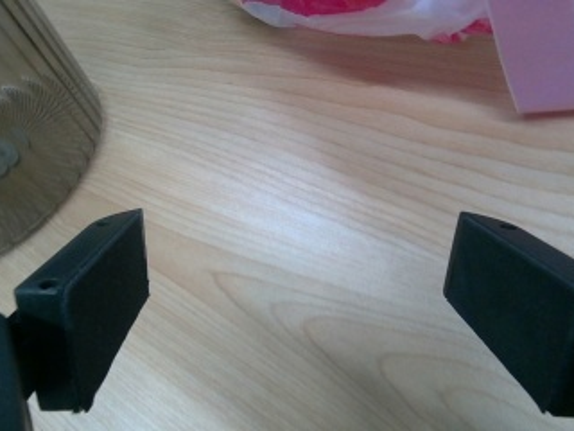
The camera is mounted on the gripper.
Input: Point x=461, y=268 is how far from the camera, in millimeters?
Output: Estimated at 97mm.
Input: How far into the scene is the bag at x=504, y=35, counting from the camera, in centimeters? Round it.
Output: 16cm.
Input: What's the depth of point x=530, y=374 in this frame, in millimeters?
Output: Close to 77mm.
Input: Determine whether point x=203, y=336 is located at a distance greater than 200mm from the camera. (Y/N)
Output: N.
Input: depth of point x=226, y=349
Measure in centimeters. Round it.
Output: Depth: 15cm.
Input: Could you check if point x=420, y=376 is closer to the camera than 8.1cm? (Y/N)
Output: N.
